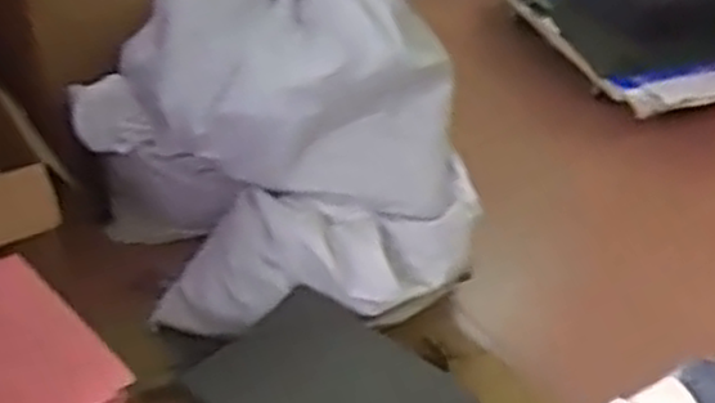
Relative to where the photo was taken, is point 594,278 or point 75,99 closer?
point 75,99

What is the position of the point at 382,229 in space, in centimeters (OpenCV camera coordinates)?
(4.0, 4.5, 150.3)

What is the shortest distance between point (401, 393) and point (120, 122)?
650 mm

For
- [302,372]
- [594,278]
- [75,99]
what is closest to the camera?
[302,372]

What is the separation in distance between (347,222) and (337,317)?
15.6cm

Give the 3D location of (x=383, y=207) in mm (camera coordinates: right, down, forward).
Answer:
(43, 10, 1520)

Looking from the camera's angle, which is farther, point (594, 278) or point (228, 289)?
point (594, 278)

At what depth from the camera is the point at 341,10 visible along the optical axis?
154.6 centimetres

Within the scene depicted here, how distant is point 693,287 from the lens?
2312 millimetres

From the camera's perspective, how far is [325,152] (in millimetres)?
1480

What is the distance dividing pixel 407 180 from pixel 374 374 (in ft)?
1.029

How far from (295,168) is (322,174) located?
4.3cm

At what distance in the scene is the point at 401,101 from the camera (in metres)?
1.516

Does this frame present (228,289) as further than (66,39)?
No

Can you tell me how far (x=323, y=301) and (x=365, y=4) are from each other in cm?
49.4

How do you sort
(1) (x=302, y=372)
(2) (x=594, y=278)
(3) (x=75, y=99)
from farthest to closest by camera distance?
(2) (x=594, y=278) → (3) (x=75, y=99) → (1) (x=302, y=372)

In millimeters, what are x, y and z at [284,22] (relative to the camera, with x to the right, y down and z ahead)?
(-121, -299, 1592)

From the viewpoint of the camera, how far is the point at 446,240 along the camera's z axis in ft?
5.088

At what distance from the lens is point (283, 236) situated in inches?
58.51

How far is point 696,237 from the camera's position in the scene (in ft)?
7.543

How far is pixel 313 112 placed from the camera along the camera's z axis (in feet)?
4.779

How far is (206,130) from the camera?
4.827 feet

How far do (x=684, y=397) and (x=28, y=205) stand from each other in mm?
1009
